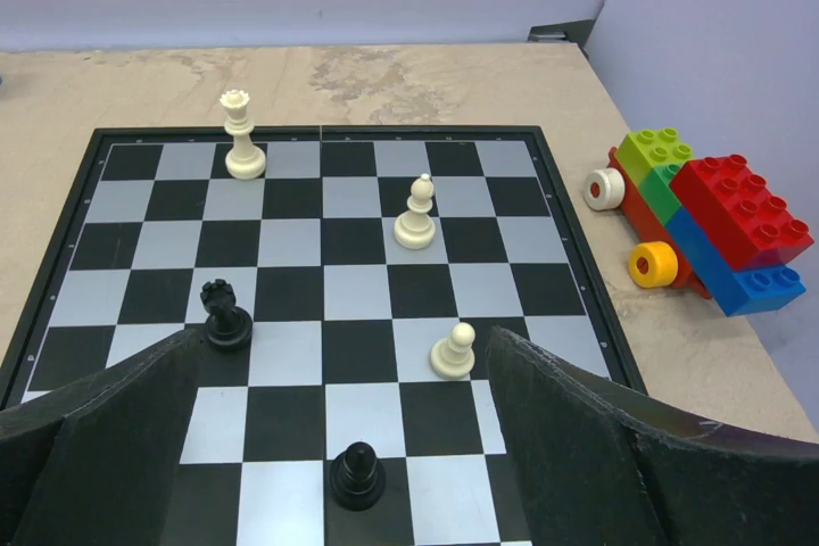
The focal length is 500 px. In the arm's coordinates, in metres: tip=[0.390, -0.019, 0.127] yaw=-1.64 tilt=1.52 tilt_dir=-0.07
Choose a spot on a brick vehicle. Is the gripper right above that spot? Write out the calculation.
Brick vehicle: at (708, 216)
Going straight down, the gripper lands at: (341, 460)
Error right in the image: about 0.198 m
Error up in the image: about 0.120 m
Image right, in the arm's axes = (cos(yaw), sin(yaw)) = (cos(-1.64), sin(-1.64)) = (-0.069, -0.998)
Image up, in the arm's axes = (-sin(yaw), cos(yaw)) = (0.998, -0.069)
Move = error right * image right + error up * image up = 0.198 * (-0.069, -0.998) + 0.120 * (0.998, -0.069) = (0.106, -0.206) m
Target = tip + move = (0.390, -0.019) + (0.106, -0.206) = (0.496, -0.225) m
Length of the move = sqrt(0.106^2 + (-0.206)^2) = 0.232 m
Lined up (within 0.02 m)? 0.232 >= 0.02, so no
